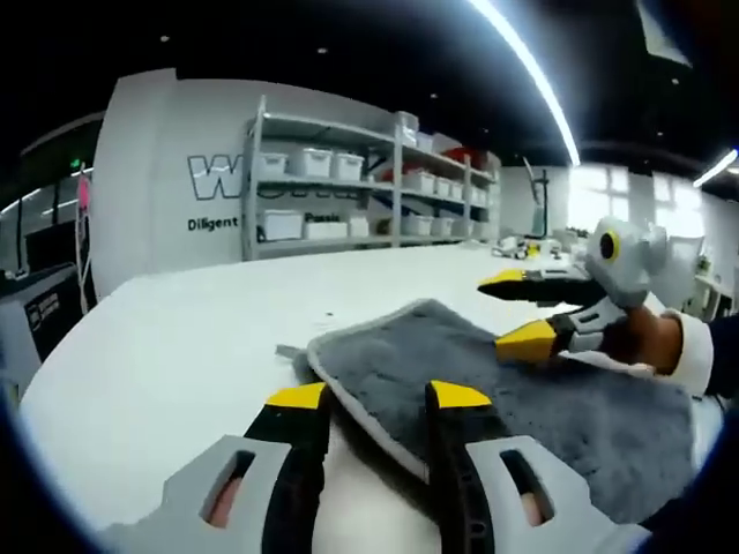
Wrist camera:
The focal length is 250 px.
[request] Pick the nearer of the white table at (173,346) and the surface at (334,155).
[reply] The white table at (173,346) is closest.
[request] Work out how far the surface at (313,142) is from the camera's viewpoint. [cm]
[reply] The depth is 233.0 cm.
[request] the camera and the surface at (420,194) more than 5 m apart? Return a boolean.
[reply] False
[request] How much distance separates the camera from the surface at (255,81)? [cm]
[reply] It's 178.9 cm away.
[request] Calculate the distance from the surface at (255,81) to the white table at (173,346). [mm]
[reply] ~2906 mm
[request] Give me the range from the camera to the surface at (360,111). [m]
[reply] About 2.722 m from the camera.
